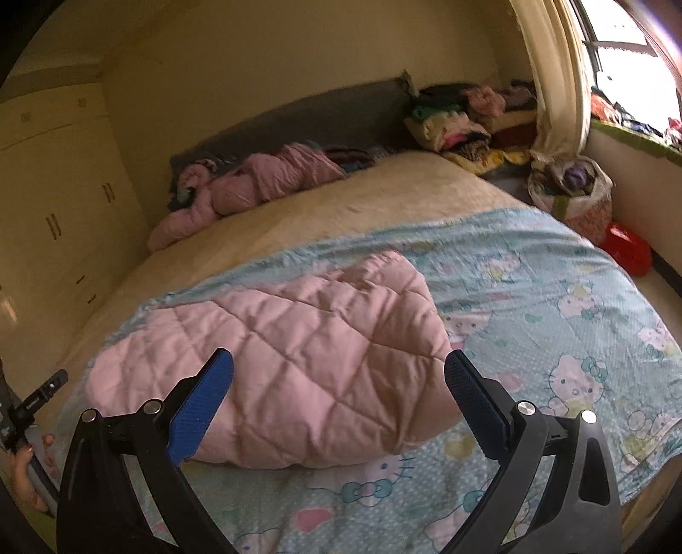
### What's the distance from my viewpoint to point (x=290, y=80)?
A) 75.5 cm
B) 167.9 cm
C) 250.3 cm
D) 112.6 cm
B

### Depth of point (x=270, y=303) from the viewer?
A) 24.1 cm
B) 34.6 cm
B

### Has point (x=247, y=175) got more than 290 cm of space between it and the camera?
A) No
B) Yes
A

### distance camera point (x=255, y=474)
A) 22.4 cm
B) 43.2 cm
A

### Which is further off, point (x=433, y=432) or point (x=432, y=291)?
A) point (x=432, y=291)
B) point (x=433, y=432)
A

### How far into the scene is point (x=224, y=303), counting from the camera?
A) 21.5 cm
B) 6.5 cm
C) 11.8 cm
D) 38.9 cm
D

